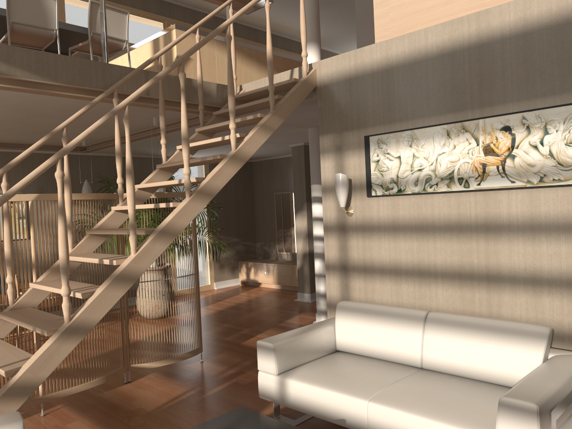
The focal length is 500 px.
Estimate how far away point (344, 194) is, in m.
3.988
